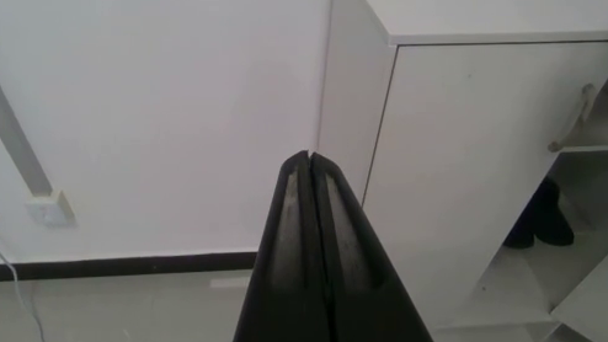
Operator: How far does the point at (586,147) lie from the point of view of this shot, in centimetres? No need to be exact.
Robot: About 61 centimetres
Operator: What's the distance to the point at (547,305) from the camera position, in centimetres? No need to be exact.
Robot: About 89 centimetres
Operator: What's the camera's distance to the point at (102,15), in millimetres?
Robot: About 592 millimetres
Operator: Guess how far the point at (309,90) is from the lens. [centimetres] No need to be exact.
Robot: About 72 centimetres
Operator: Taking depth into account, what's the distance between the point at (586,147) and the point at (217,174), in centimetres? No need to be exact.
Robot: About 63 centimetres
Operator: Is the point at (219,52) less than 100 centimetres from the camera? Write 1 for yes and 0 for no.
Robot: 1
